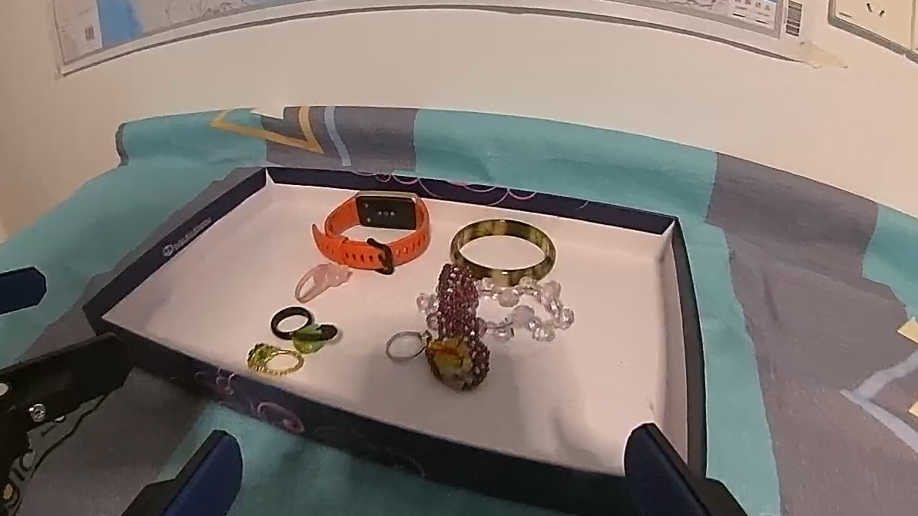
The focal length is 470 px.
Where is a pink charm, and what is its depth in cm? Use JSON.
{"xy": [327, 275], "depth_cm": 26.2}
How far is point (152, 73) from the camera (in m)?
0.467
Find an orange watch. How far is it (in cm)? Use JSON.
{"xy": [374, 210], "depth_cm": 30.4}
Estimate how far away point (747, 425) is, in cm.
17.3
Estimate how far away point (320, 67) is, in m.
0.401
